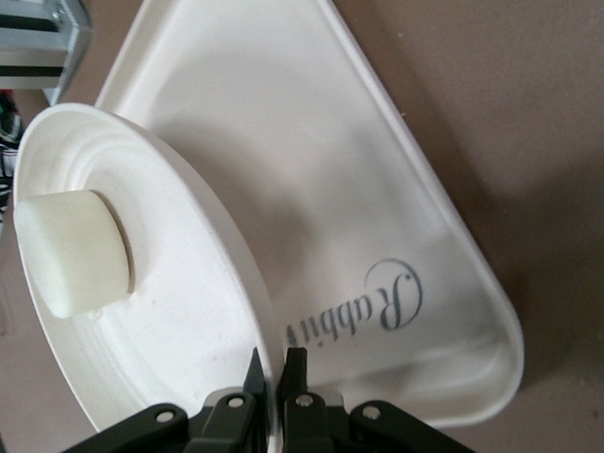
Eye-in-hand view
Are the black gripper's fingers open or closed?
Nearly closed
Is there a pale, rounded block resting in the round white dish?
Yes, a pale, rounded block is resting in the round white dish.
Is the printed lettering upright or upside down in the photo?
Upside down
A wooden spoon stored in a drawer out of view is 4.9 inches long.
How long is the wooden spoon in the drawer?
The wooden spoon is 4.9 inches long.
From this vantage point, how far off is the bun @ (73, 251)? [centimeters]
About 20.7 cm.
